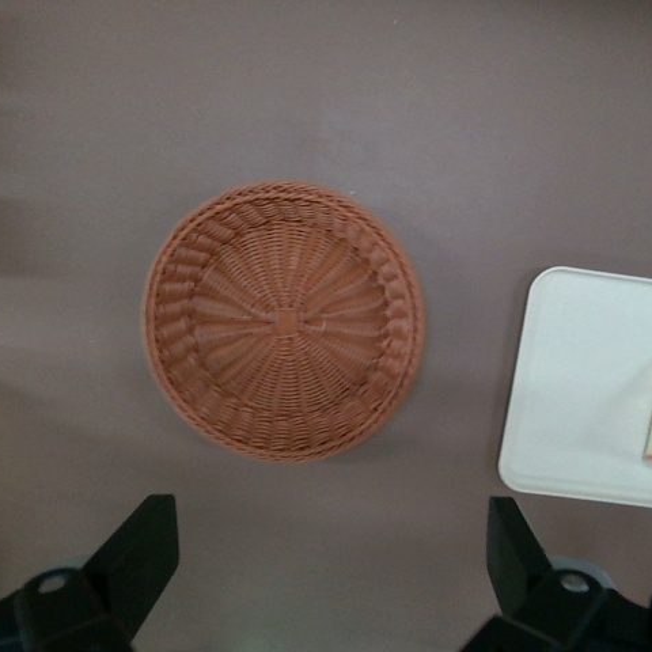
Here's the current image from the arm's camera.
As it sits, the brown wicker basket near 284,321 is 57 millimetres tall.
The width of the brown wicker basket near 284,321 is 288 millimetres.
